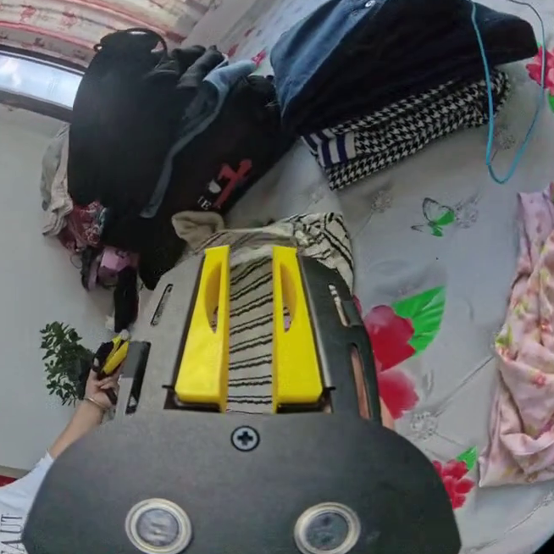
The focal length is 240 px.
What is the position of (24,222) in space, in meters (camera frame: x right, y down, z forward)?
(-1.697, -0.330, 0.973)

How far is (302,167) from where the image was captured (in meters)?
0.450

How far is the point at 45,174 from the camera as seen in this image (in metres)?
0.992

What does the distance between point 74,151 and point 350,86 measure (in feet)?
1.625

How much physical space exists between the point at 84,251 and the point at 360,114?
1624 mm

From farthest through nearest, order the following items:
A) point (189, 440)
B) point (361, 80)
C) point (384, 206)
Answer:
point (384, 206)
point (361, 80)
point (189, 440)

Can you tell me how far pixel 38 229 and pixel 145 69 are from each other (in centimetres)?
164.2

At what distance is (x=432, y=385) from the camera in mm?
235

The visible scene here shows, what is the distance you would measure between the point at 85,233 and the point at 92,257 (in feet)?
0.559

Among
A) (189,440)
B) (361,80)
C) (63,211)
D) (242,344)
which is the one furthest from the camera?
(63,211)

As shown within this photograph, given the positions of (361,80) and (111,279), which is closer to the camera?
(361,80)

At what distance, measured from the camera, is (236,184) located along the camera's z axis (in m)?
0.533

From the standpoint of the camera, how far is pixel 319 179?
41.5 cm

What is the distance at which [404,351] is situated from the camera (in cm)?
26.9

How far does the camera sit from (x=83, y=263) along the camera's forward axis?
1.188 m

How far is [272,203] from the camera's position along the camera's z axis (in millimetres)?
498

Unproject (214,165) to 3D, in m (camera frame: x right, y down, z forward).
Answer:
(-0.132, -0.244, 0.471)

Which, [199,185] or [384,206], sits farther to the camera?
[199,185]

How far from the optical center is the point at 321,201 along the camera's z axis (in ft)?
1.333

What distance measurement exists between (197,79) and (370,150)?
0.288 metres

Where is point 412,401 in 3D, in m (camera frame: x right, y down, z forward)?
(0.166, 0.149, 0.246)

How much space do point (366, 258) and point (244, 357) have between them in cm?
28.5

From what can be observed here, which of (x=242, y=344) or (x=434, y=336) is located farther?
(x=242, y=344)
